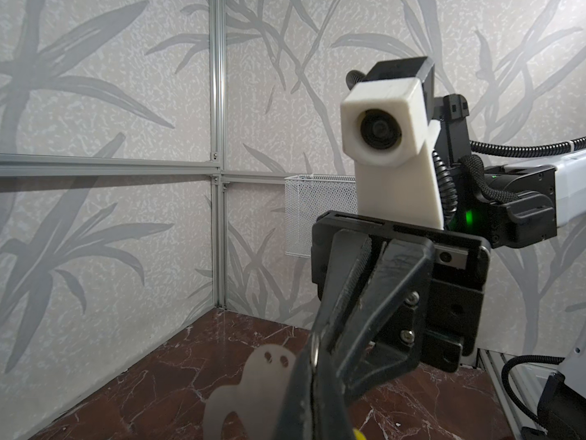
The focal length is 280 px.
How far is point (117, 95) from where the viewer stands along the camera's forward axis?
0.57 metres

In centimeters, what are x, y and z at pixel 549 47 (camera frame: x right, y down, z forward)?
(52.9, -33.0, 51.4)

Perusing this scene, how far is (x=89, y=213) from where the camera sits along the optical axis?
55.1 centimetres

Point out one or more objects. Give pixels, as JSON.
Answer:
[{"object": "keyring", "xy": [258, 376]}]

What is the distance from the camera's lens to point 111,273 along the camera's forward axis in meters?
0.60

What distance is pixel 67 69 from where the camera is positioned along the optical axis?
493mm

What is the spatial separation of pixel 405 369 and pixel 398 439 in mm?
404

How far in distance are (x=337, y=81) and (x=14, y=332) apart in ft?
2.52

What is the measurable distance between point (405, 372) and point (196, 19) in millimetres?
873

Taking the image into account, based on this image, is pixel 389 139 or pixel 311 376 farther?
pixel 389 139

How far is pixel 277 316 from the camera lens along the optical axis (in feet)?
2.81

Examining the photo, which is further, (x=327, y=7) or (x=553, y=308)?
(x=327, y=7)

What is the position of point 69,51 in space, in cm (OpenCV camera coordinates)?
(-37.7, -26.8, 49.1)

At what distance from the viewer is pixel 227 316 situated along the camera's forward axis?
0.80 m

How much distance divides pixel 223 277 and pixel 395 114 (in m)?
0.86

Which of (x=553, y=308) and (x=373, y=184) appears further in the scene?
(x=553, y=308)

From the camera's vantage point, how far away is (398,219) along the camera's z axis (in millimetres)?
164

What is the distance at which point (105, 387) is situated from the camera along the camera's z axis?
1.819ft
